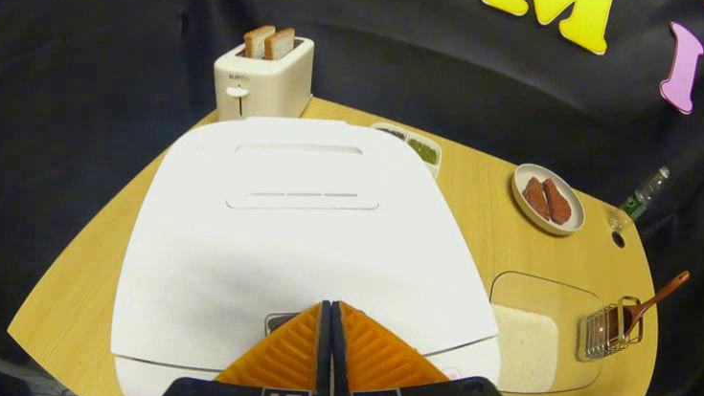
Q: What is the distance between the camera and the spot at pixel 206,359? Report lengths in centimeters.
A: 11.9 cm
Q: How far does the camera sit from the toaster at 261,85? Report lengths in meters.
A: 0.390 m
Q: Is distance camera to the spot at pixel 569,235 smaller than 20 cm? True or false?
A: False
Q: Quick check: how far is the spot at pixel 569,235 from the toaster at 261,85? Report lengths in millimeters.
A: 605 mm
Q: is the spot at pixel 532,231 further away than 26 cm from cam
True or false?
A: True
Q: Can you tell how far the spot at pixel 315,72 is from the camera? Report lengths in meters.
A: 0.638 m
